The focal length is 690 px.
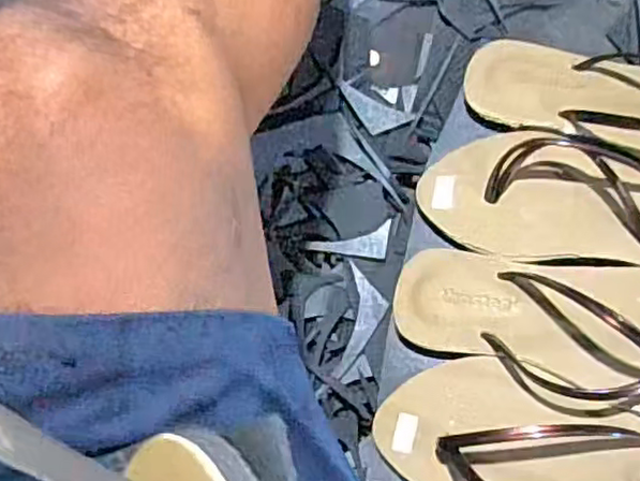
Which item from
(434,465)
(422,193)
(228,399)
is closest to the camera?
(228,399)

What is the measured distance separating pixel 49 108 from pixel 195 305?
0.252 ft

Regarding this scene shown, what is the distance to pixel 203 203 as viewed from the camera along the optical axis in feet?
0.886

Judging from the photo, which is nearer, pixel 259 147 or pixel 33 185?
pixel 33 185

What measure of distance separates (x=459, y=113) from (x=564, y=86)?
7.9cm

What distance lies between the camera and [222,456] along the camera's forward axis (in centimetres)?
19.9

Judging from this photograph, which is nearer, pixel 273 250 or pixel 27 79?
pixel 27 79

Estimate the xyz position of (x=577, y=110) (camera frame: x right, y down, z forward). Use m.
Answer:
(0.185, -0.094, 0.492)

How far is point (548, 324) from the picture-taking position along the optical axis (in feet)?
1.435

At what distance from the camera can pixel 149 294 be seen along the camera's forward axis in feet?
0.824

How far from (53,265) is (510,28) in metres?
0.423

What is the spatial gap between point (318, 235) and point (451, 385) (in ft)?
0.495

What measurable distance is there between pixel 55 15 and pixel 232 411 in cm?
15.2

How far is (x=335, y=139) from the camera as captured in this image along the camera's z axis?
533mm

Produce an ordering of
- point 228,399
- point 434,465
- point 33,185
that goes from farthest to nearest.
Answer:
1. point 434,465
2. point 228,399
3. point 33,185

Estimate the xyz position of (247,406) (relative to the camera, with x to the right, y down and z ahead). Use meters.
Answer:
(-0.028, 0.066, 0.277)

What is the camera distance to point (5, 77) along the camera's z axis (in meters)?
0.244

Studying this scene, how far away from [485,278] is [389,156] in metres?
0.123

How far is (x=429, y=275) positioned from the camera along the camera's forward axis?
1.571 feet

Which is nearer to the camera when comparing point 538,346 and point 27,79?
point 27,79

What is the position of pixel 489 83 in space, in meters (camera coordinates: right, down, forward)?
(0.127, -0.116, 0.522)

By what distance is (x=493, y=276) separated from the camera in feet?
1.524

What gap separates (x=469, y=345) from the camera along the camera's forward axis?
0.453 m
